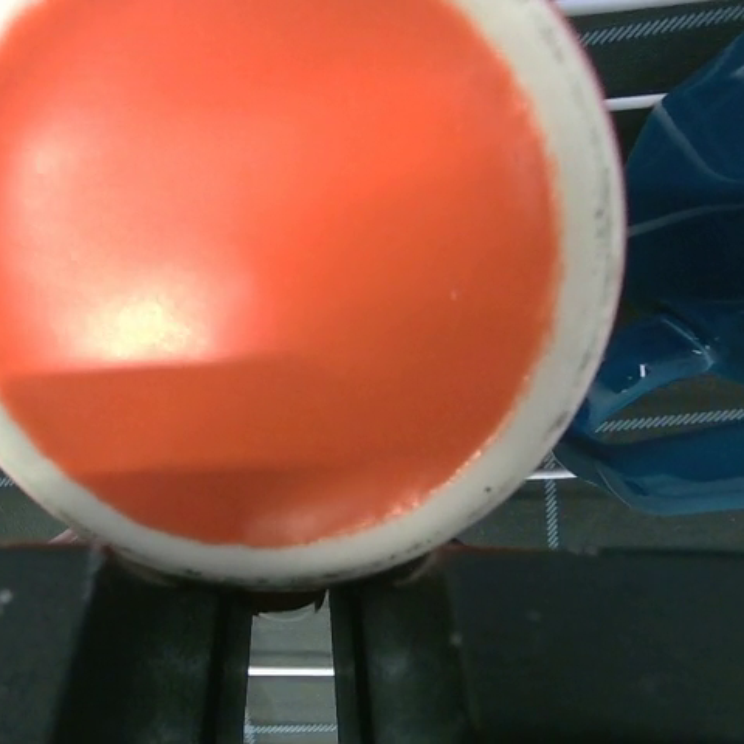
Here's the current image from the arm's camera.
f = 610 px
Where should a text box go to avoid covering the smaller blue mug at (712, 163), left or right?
left
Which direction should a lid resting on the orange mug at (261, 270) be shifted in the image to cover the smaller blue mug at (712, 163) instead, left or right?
right
